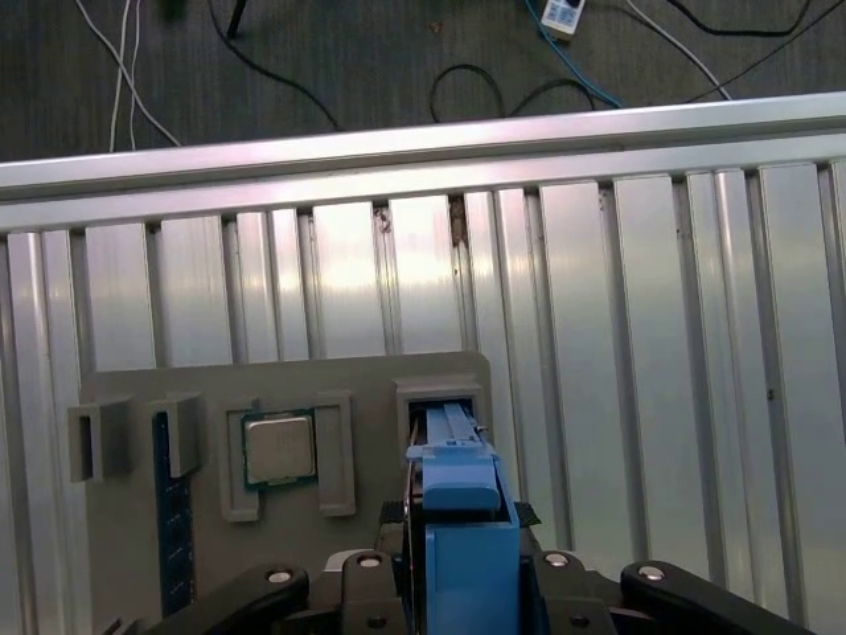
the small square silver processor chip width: 3.1 centimetres.
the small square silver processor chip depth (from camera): 25.4 centimetres.
